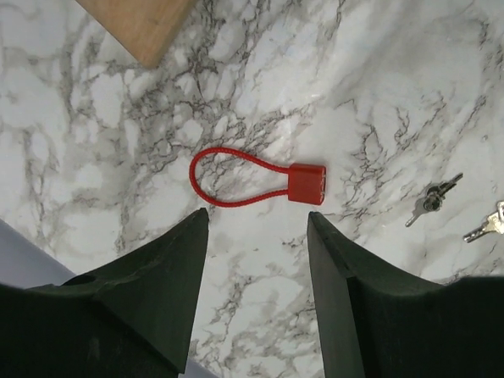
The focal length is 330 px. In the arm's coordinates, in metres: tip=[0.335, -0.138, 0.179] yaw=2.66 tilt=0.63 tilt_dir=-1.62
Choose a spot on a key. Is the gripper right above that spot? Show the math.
Key: pixel (492, 225)
Spot straight below the gripper: (317, 147)
Offset right in the image ≈ 0.150 m
Offset up in the image ≈ -0.058 m
Image right, in the arm's axes = (cos(yaw), sin(yaw)) = (cos(2.66), sin(2.66)) = (-0.886, 0.463)
Image up, in the arm's axes = (-sin(yaw), cos(yaw)) = (-0.463, -0.886)
Move = offset right * image right + offset up * image up = 0.150 * (-0.886, 0.463) + (-0.058) * (-0.463, -0.886) = (-0.106, 0.121) m
Goal = tip + move = (0.335, -0.138) + (-0.106, 0.121) = (0.229, -0.017) m
Length of the move = sqrt((-0.106)^2 + 0.121^2) = 0.161 m
Lined up (within 0.02 m)? 0.161 >= 0.02, so no
